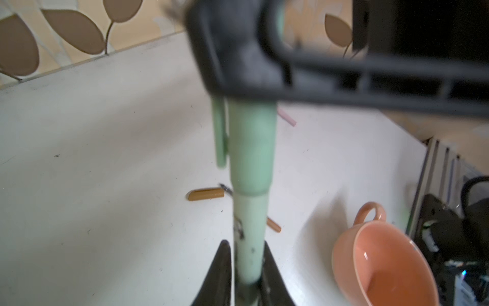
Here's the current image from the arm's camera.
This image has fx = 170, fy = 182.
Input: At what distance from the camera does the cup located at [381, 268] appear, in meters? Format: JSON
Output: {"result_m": 0.272}
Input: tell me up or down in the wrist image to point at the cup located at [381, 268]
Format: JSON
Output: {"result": "down"}
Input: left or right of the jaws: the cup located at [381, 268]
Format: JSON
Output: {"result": "right"}
